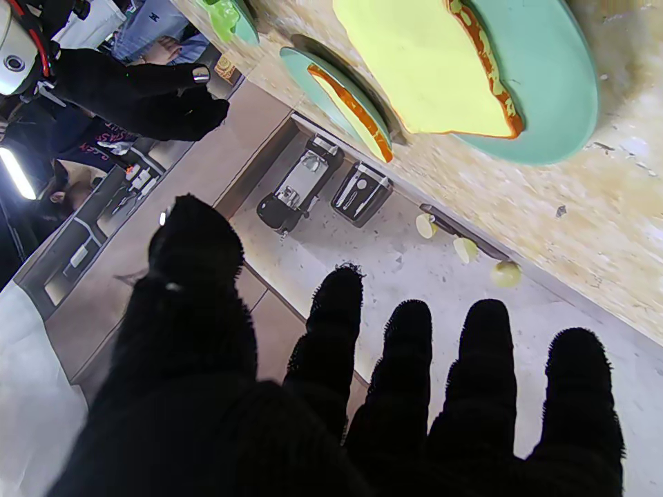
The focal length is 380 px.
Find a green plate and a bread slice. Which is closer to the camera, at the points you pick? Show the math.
Green plate: at (531, 26), depth ≈ 16.3 cm
Bread slice: at (365, 126), depth ≈ 43.2 cm
Compare the depths: 16.3 < 43.2
Closer to the camera: green plate
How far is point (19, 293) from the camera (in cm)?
92.1
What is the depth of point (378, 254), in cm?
69.5
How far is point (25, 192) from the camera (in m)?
3.110
